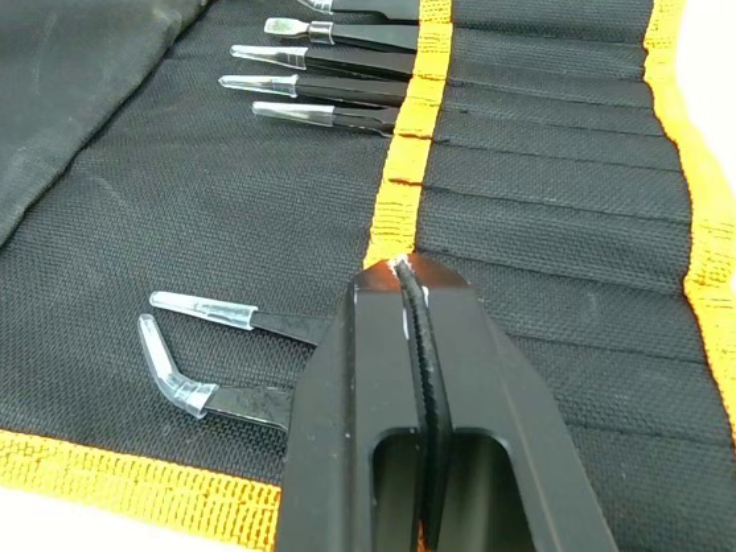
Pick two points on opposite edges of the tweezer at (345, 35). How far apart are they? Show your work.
Actual size ≈ 5.0 cm
Opposite edges: (264, 31), (416, 39)
Size in pixels = √((416 - 264)² + (39 - 31)²) = 152 px
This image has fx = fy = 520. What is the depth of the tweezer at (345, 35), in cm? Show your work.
Depth = focal length · actual size / size in pixels = 520 · 5.0 / 152 = 17.1 cm
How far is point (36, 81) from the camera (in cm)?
15.3
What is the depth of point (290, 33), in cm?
16.9
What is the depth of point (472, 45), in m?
0.160
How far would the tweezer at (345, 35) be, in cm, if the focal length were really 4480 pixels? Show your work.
Depth = focal length · actual size / size in pixels = 4480 · 5.0 / 152 = 147.4 cm
